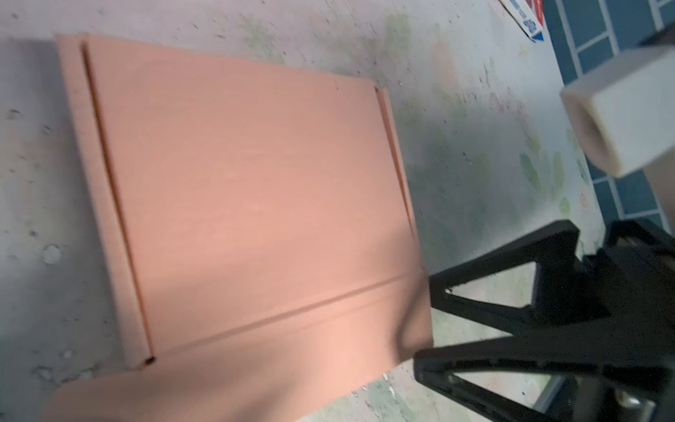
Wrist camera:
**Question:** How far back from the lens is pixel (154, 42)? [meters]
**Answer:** 0.162 meters

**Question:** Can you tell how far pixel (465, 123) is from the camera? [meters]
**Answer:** 0.356 meters

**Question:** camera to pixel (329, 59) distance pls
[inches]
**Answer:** 9.7 inches

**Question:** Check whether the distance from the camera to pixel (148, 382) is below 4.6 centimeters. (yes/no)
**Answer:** no

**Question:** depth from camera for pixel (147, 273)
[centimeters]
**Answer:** 9.3 centimeters

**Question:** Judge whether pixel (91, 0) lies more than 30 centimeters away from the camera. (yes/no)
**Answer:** no

